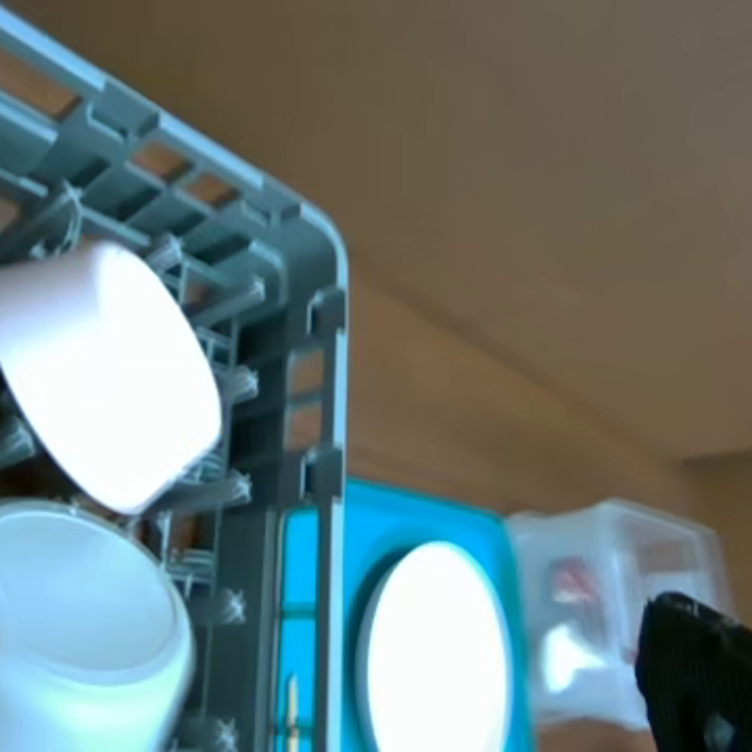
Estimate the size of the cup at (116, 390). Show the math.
Real span ≈ 10.2 cm
Edges: (53, 257), (163, 489)
Span in pixels = sqrt((163 - 53)^2 + (489 - 257)^2) = 257 px
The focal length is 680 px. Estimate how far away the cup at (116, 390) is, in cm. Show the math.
Depth = focal length * real span / span in pixels = 680 * 10.2 / 257 = 27.0 cm
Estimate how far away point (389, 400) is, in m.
0.575
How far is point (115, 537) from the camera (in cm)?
27.1
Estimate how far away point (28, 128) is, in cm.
31.8
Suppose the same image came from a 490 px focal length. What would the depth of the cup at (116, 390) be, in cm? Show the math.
Depth = focal length * real span / span in pixels = 490 * 10.2 / 257 = 19.4 cm
